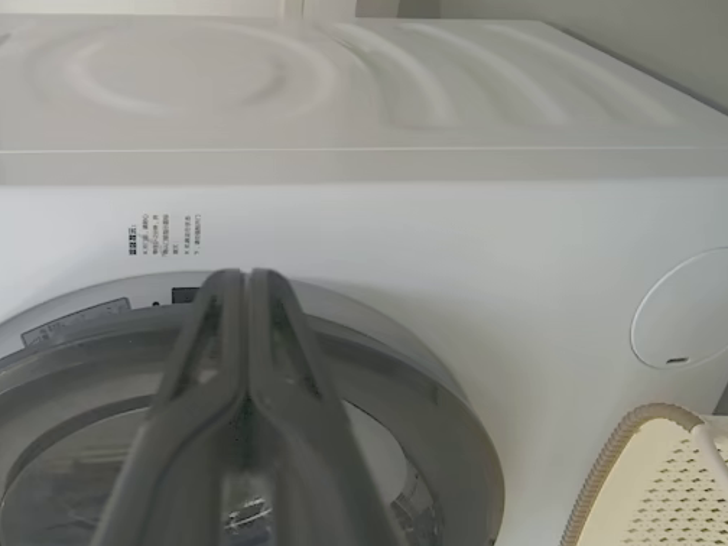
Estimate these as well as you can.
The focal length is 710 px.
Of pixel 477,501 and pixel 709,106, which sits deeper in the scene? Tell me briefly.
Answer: Of the two, pixel 477,501 and pixel 709,106, the farther is pixel 709,106.
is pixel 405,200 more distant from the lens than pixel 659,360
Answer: no
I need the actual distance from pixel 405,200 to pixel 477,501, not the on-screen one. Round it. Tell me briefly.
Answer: From pixel 405,200 to pixel 477,501 it is 0.23 m.
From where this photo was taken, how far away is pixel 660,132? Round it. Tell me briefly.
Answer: The camera is separated from pixel 660,132 by 0.58 m.
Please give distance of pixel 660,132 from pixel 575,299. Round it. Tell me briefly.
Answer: Pixel 660,132 and pixel 575,299 are 0.16 m apart.
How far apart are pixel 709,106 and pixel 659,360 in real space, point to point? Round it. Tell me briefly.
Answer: The distance separating pixel 709,106 and pixel 659,360 is roughly 0.25 m.
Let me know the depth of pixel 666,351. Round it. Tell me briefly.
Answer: From the lens, pixel 666,351 is about 0.58 m away.
